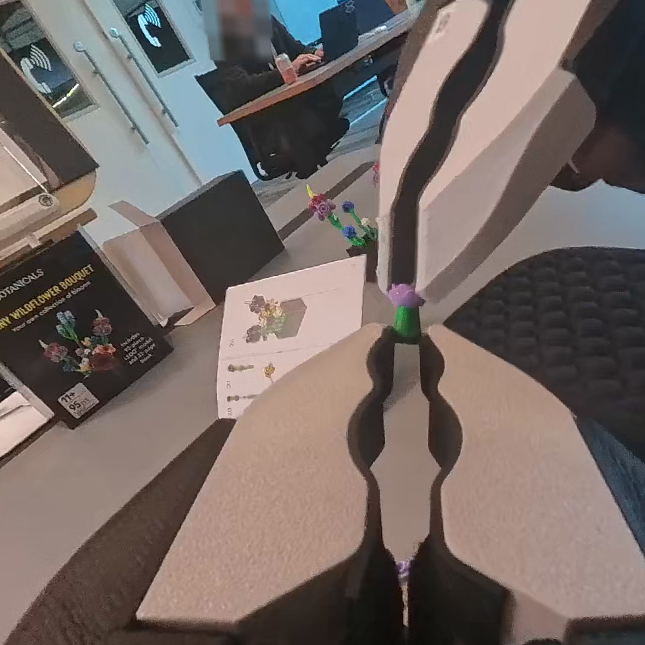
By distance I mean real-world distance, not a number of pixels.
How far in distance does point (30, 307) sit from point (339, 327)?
0.30m

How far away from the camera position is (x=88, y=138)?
4959 millimetres

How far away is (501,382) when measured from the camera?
3.89 inches

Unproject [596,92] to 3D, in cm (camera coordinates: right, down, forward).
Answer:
(6.0, -4.9, 11.1)

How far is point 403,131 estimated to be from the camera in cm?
15.1

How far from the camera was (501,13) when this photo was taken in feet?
0.47

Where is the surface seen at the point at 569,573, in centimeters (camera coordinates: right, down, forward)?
(3.2, 3.2, 6.1)

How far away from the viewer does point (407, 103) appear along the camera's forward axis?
15.7cm

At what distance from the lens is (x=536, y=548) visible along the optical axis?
0.213ft

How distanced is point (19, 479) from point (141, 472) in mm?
155

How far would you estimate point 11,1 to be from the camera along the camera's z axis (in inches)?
181.29

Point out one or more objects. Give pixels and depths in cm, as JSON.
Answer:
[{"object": "part-built bouquet", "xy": [353, 236], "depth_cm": 43.0}]

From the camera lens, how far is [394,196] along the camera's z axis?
13.8cm
